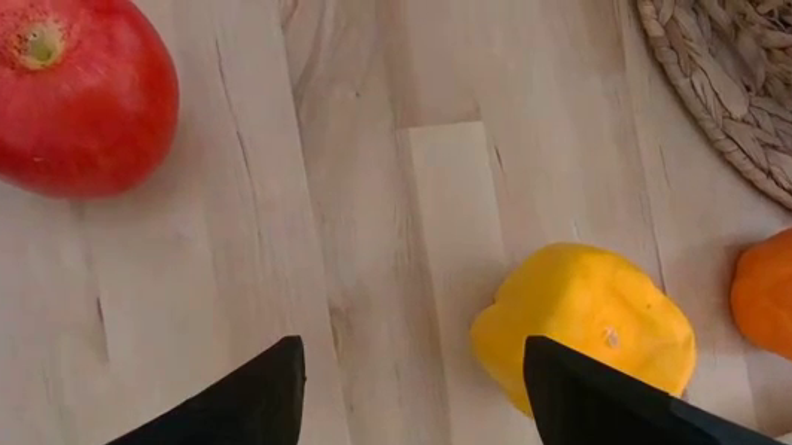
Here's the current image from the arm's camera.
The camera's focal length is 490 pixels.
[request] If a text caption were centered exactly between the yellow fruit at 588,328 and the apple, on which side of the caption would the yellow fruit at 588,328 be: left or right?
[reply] right
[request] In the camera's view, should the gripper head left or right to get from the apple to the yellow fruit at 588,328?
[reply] right
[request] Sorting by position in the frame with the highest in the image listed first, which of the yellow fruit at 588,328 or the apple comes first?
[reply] the apple
